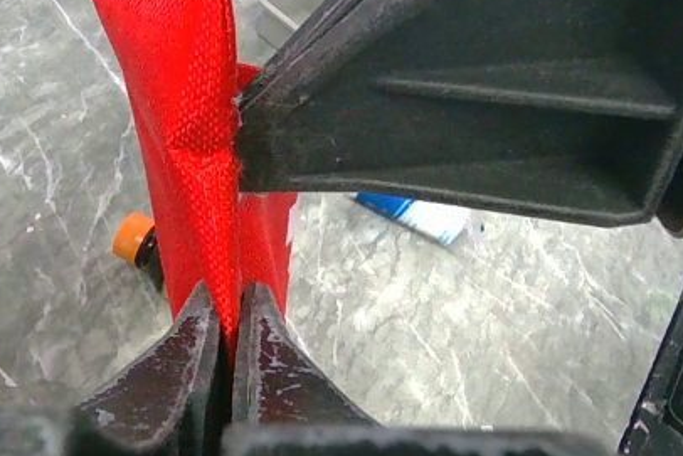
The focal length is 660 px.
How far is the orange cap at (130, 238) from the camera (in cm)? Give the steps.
Actual size ~ 2.7 cm
Opposite edges: (121, 256), (143, 214)
Size in the image = sqrt((143 - 121)**2 + (256 - 214)**2) = 47 px
Distance from the camera = focal length * actual size / size in the image = 660 * 2.7 / 47 = 37.9 cm
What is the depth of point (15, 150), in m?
0.435
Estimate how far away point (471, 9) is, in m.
0.106
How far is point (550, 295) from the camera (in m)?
0.476
